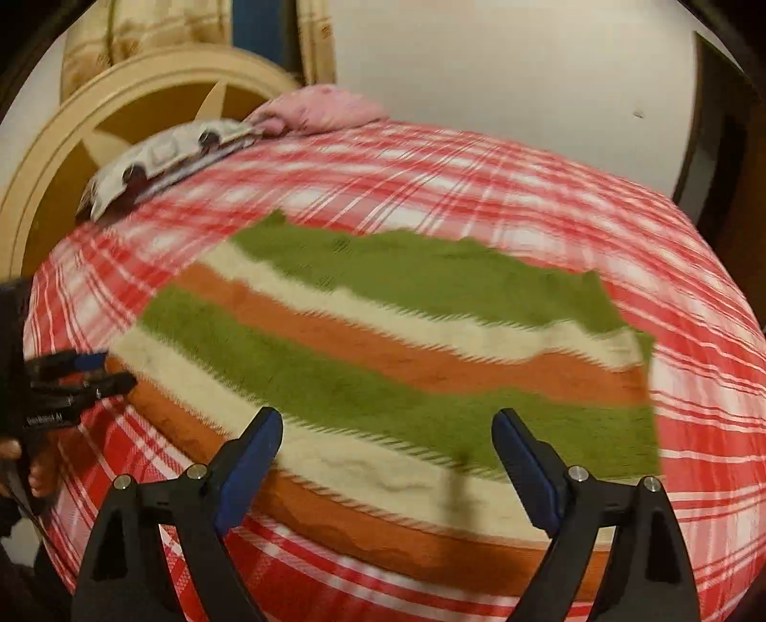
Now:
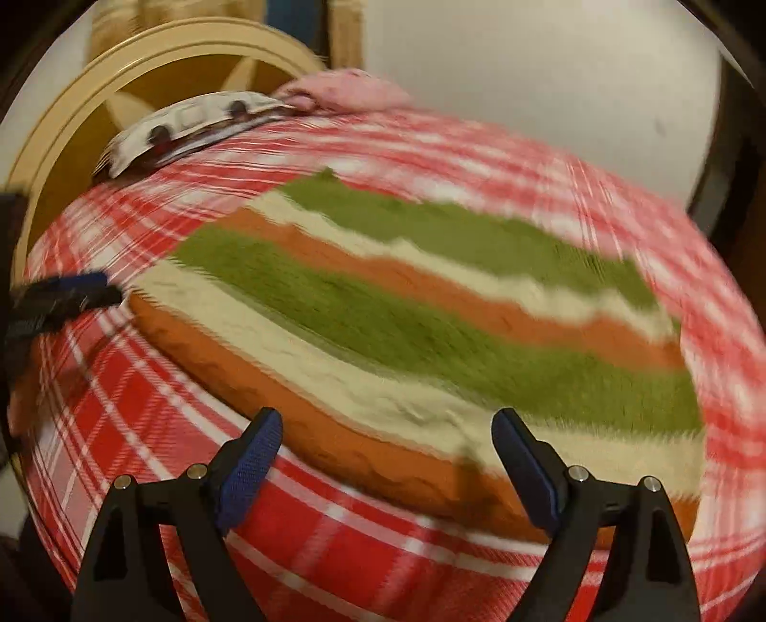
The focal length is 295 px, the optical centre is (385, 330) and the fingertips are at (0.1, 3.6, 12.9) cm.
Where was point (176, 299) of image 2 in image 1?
[143, 362]
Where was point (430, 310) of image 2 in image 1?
[358, 366]
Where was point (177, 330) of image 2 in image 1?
[145, 390]
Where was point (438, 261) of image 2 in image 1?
[376, 305]
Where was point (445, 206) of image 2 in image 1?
[398, 236]
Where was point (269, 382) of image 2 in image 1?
[215, 435]
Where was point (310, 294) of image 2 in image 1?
[251, 357]
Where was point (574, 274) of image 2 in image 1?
[524, 302]
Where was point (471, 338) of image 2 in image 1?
[396, 393]
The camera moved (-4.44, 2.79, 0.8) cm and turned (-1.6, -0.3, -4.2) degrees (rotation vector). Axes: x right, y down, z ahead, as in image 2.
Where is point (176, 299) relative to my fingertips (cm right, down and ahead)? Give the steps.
Same point in image 1: (143, 362)
Lens distortion: too large to triangulate
Estimated depth ≈ 16.6 cm
Right of the camera ≈ -14.5 cm
Down from the camera ≈ -2.1 cm
Offset = (right, down, depth) − fingertips = (-14.5, -2.1, 16.6) − (0.1, 3.6, 12.9) = (-14.6, -5.7, 3.7) cm
Between the fingers? no
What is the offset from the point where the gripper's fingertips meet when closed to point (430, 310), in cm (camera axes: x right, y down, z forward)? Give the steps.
Same point in image 1: (358, 366)
Lens distortion: small
Corrected for the turn = (358, 366) rotated by (1.6, 0.3, 4.2) degrees = (357, 356)
Shift in x = 357 − 430 = -73 px
Pixels from centre = 357 − 385 = -28 px
Depth = (focal length × move right − pixels from centre × move ahead) ÷ shift = (295 × (-4.44) − (-28) × 0.8) ÷ (-73) = (-1309.8 − (-22.4)) ÷ (-73) = -1287.4 ÷ (-73) = 17.6 cm
Right of the camera = (x − centre x) × depth ÷ focal length = (430 − 385) × 17.6 ÷ 295 = 2.7 cm
Down from the camera = (y − centre y) × depth ÷ focal length = (310 − 330) × 17.6 ÷ 295 = -1.2 cm
Offset = (right, down, depth) − fingertips = (2.7, -1.2, 17.6) − (0.1, 3.6, 12.9) = (2.6, -4.8, 4.7) cm
Between the fingers? no
